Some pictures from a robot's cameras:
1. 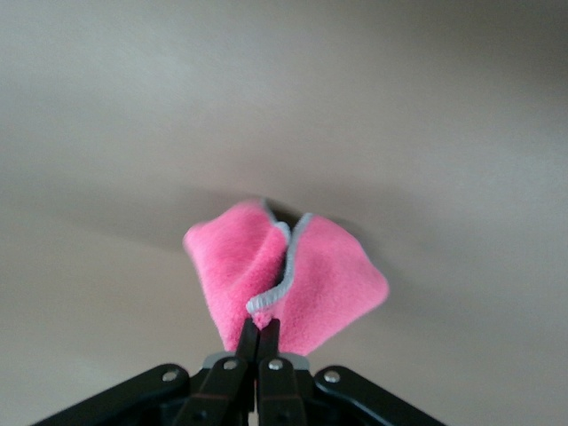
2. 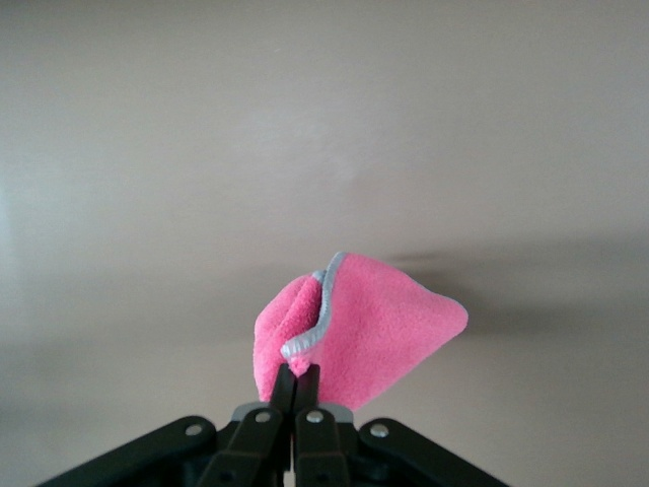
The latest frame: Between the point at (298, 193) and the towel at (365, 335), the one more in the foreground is the towel at (365, 335).
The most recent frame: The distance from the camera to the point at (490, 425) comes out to 402 mm.
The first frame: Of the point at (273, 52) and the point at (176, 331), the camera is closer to the point at (273, 52).
